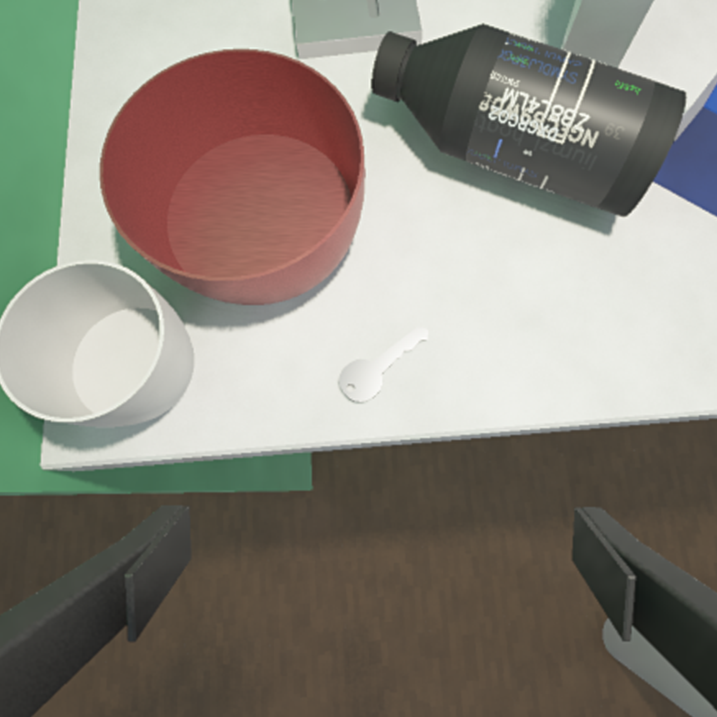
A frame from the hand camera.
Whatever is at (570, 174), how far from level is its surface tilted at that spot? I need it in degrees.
approximately 77 degrees
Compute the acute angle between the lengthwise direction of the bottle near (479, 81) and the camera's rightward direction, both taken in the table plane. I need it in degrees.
approximately 23 degrees
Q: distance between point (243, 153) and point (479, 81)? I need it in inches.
approximately 5 inches
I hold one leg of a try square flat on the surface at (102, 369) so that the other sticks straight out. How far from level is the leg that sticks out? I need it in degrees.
approximately 90 degrees
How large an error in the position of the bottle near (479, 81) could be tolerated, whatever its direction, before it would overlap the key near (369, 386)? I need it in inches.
approximately 3 inches
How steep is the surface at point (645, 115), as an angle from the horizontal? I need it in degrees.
approximately 10 degrees
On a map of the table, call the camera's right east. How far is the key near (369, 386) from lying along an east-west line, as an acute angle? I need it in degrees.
approximately 28 degrees
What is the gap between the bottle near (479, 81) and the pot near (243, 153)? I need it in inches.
approximately 1 inch
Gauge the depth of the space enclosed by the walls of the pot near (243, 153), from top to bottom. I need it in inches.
approximately 2 inches
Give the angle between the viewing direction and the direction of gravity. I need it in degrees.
approximately 14 degrees
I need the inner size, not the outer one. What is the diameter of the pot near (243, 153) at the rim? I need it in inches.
approximately 4 inches
